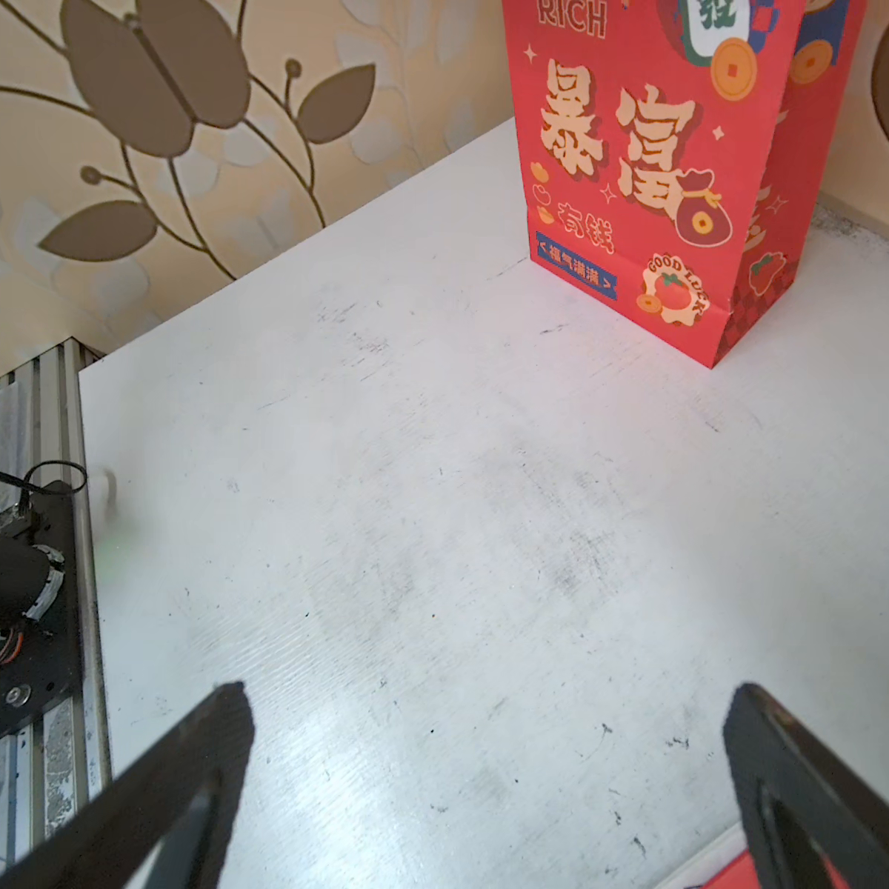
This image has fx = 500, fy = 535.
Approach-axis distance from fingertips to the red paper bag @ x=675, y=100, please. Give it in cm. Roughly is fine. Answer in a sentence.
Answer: The gripper's remaining advance to be level with the red paper bag is 27 cm.
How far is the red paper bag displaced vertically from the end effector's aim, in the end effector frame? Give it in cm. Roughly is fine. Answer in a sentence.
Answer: Viewed through the wrist-mounted camera, the red paper bag is displaced vertically from the gripper's boresight by 12 cm up.
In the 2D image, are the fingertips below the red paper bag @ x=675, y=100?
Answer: Yes.
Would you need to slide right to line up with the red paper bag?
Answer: Yes.
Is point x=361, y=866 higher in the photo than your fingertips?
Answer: No.
